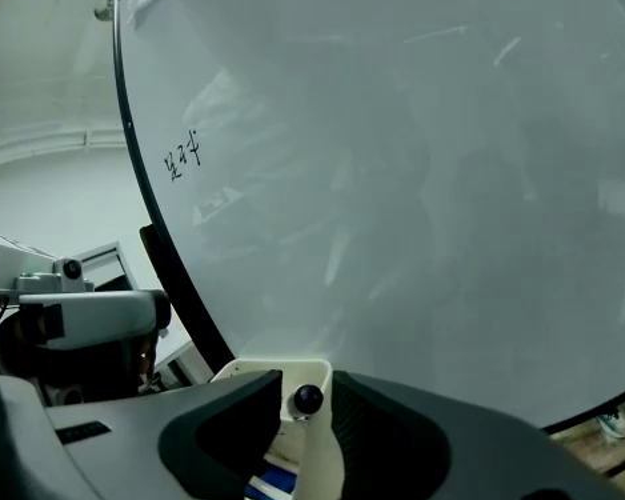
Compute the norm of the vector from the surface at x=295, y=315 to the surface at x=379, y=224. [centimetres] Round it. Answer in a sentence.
The surface at x=379, y=224 lies at a distance from the surface at x=295, y=315 of about 8 cm.
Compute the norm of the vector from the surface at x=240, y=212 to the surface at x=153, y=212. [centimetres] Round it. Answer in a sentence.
The surface at x=153, y=212 lies at a distance from the surface at x=240, y=212 of about 12 cm.
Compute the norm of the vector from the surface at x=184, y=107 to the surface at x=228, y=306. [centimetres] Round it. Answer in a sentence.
The surface at x=228, y=306 lies at a distance from the surface at x=184, y=107 of about 17 cm.
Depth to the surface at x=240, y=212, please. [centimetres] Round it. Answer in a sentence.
Seen from the camera, the surface at x=240, y=212 lies at a depth of 13 cm.
